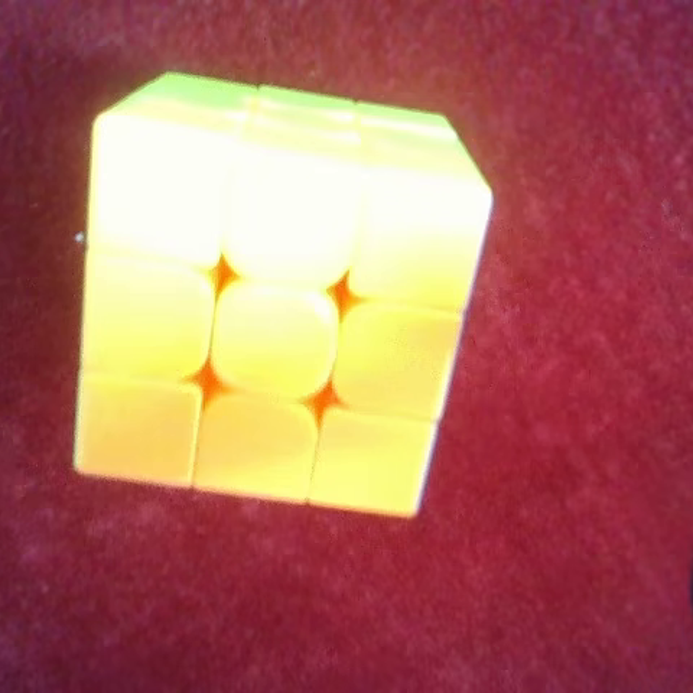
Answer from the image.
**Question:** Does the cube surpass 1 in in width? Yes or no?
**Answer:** Yes.

